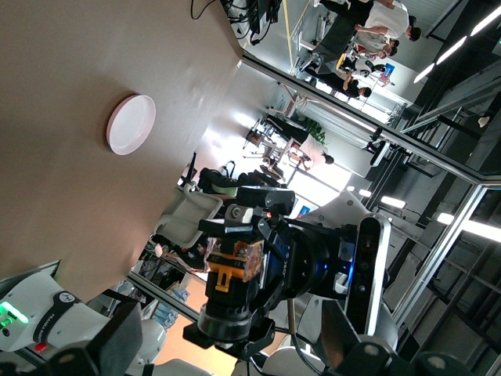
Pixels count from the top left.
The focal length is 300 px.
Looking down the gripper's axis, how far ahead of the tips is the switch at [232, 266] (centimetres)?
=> 7.5
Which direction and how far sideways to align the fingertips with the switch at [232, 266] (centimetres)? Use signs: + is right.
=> -0.6
